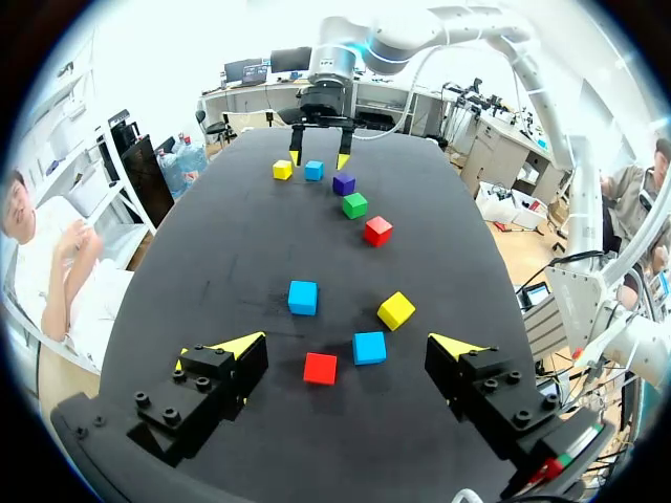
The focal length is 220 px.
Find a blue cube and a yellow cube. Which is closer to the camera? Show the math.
Blue cube: at (369, 343), depth ≈ 21.9 cm
Yellow cube: at (394, 311), depth ≈ 24.3 cm
Depths: 21.9 < 24.3
Answer: blue cube
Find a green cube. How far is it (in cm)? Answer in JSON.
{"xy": [354, 204], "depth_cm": 35.6}
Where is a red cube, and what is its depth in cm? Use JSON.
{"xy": [320, 366], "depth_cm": 20.1}
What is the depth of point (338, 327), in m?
0.258
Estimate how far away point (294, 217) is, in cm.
36.9
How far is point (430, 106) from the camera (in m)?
2.296
